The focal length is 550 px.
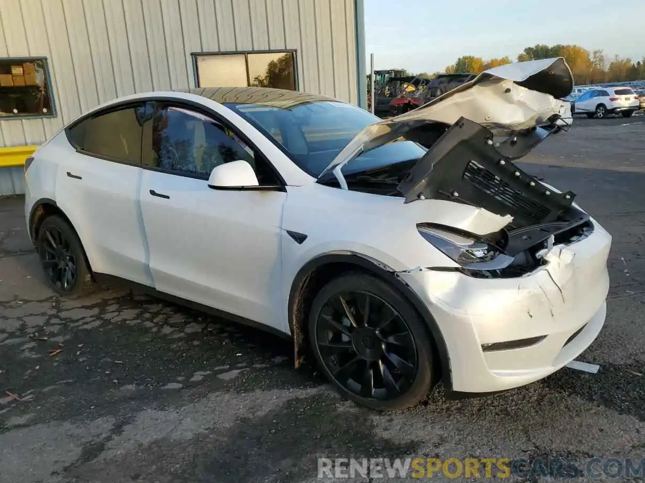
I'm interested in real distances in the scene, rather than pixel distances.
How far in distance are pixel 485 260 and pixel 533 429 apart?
86 centimetres

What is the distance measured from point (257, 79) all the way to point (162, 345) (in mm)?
7656

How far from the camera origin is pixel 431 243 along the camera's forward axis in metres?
2.55

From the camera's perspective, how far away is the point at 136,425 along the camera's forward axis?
2.85m

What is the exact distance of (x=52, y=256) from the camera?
4749mm

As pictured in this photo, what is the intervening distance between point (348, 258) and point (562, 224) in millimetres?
1237

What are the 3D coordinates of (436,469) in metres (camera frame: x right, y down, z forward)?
(0.51, 1.01, 2.44)

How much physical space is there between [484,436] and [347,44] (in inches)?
369

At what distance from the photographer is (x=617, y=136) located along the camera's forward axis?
17753mm

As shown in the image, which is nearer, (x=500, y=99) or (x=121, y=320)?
(x=500, y=99)

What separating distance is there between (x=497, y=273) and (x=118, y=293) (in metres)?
3.50

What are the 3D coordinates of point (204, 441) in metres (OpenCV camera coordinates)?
(-0.58, 0.98, 2.70)

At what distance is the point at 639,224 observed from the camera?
6335 millimetres

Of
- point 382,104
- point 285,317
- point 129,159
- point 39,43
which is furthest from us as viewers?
point 382,104

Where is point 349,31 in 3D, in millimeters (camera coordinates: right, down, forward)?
(518, -4039, 10642)

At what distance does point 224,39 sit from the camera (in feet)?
33.0

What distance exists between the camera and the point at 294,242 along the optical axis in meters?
2.97

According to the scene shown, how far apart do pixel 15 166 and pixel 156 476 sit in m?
8.58

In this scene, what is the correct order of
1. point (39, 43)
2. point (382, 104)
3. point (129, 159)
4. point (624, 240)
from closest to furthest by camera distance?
point (129, 159), point (624, 240), point (39, 43), point (382, 104)

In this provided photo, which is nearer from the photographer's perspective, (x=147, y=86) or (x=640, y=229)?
(x=640, y=229)

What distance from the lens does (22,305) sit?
4.67 m

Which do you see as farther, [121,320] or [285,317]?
[121,320]

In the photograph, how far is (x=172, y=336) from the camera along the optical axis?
393cm
